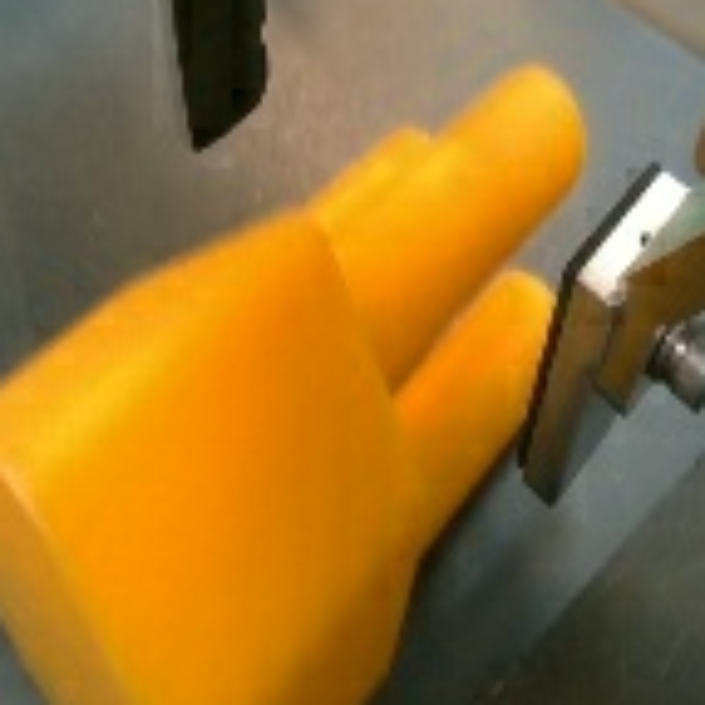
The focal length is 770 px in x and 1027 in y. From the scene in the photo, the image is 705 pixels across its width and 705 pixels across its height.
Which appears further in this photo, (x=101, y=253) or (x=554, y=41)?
(x=554, y=41)

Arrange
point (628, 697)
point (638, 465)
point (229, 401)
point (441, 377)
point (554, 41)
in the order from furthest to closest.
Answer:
point (554, 41) > point (638, 465) > point (441, 377) > point (628, 697) > point (229, 401)

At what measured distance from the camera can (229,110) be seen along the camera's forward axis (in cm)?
15.6

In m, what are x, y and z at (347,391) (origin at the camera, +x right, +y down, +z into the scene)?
(-0.001, 0.004, 0.090)

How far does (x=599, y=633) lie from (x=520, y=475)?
35 millimetres

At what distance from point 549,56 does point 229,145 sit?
91 mm

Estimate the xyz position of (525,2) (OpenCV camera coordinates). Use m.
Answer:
(0.050, -0.076, 0.226)

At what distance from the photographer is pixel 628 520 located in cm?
14.8

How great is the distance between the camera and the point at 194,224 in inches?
7.02

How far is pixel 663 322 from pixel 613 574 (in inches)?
1.56

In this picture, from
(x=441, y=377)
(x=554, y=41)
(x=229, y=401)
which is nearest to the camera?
(x=229, y=401)

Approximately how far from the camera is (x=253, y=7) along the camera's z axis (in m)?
0.150

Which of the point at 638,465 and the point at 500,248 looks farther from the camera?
the point at 638,465

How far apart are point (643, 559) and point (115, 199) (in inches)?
5.04

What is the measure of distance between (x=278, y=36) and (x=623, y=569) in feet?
0.462

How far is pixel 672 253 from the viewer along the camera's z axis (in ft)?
0.327

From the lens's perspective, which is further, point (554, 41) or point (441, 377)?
point (554, 41)

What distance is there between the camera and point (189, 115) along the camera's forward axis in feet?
0.500

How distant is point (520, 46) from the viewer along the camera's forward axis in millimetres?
217

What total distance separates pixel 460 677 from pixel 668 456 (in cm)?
5.7

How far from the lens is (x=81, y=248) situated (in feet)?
0.567

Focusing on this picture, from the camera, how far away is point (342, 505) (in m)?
0.090

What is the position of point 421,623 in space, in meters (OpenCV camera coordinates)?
(0.012, 0.036, 0.135)
